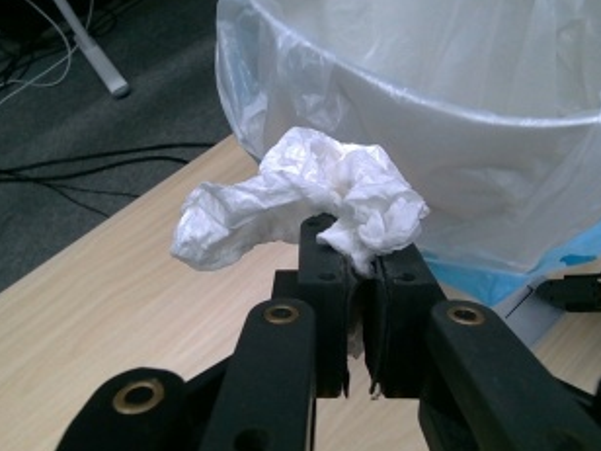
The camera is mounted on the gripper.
Input: Is it pixel <215, 137> or pixel <330, 192> that's closer to the camera?
Output: Pixel <330, 192>
Input: Which is closer to the camera if you compare pixel <520, 284> and pixel <270, 221>?
Output: Pixel <270, 221>
Input: Can you tell how far pixel <248, 102> is from the camera? Roughly is fine.
Output: About 21 cm
Input: What's the distance between pixel <520, 284> and pixel <330, 192>? Roughly is fine.
Output: About 11 cm
